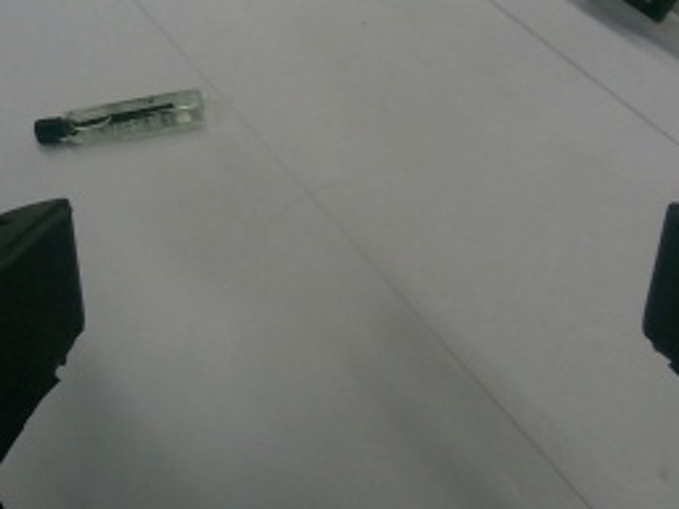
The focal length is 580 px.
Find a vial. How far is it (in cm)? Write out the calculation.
Location: (120, 117)
Edges: (35, 133), (202, 106)
Span in pixels = √((202 - 35)² + (133 - 106)²) = 169 px
True span ≈ 5.2 cm
Distance from the camera = focal length × true span / span in pixels = 580 × 5.2 / 169 = 17.8 cm
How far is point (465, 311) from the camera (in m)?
0.15
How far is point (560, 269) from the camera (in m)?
0.15
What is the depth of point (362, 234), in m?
0.16
